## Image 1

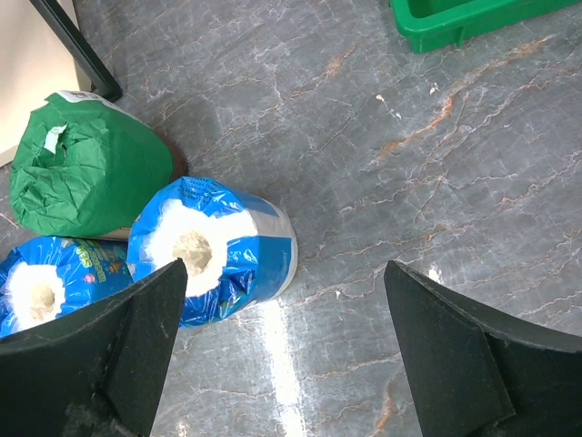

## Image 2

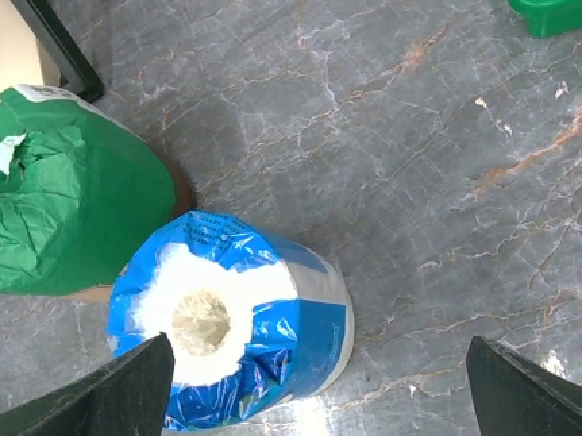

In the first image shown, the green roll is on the left.
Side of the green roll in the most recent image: left.
